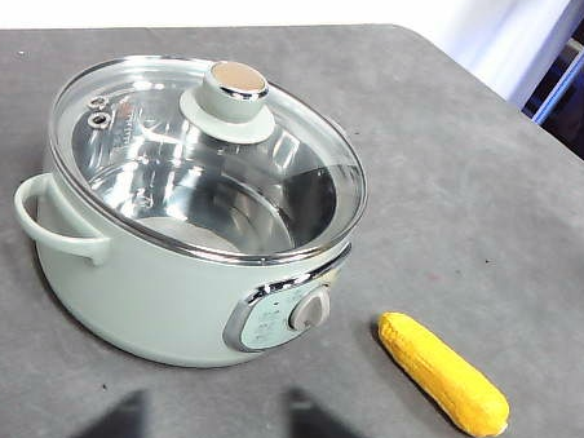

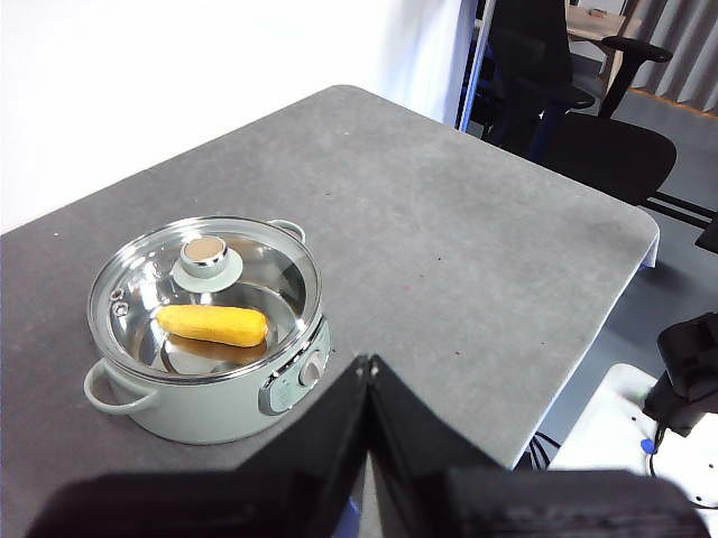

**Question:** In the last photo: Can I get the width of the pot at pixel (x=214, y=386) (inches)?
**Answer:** 9.5 inches

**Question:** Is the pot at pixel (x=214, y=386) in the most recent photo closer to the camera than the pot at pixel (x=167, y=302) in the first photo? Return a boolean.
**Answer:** false

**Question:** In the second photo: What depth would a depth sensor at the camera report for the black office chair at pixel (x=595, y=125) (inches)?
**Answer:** 72.9 inches

